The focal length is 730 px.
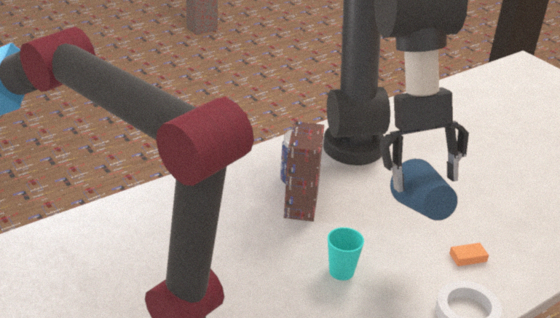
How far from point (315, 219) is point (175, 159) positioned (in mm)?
659

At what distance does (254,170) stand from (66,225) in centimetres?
41.0

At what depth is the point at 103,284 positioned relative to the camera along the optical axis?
127.7cm

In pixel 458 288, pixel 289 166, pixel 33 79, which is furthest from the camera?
pixel 289 166

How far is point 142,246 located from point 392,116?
735 millimetres

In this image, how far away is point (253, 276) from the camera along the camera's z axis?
1310 millimetres

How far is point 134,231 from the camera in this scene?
139.4 cm

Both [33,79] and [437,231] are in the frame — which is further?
[437,231]

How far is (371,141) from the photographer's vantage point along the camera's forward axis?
5.329 feet

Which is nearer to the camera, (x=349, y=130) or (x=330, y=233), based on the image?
(x=330, y=233)

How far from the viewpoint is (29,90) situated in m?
1.155

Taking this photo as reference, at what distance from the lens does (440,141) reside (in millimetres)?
1702

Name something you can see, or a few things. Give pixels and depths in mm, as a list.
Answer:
- block [469, 254]: 1358 mm
- box [303, 171]: 1374 mm
- cup [425, 190]: 1198 mm

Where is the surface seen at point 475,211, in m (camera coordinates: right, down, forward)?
(0.403, 0.109, 1.492)

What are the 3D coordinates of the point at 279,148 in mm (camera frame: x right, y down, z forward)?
(-2, -24, 1648)

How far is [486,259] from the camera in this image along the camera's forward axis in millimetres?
1364

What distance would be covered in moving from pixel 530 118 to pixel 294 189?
738 millimetres

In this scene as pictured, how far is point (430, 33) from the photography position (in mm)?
1125
